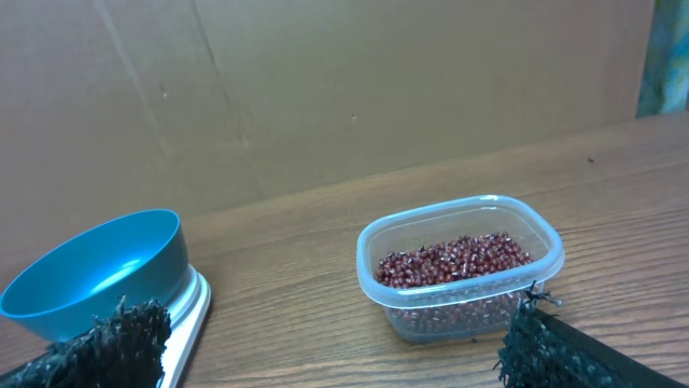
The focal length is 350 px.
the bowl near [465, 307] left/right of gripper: right
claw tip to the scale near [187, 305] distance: 32 cm
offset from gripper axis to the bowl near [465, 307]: 9 cm to the right; 12 cm down
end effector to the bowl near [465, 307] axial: 13 cm
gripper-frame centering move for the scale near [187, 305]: 16 cm to the left; 19 cm down
